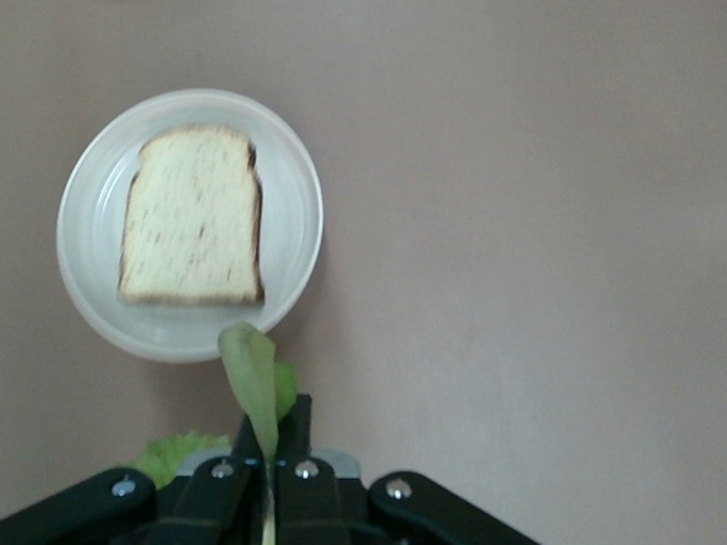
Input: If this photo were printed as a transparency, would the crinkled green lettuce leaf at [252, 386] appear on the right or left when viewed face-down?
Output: right
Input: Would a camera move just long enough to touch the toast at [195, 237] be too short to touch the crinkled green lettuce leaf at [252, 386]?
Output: no
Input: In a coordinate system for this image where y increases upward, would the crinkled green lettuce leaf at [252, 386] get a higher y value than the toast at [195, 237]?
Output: no
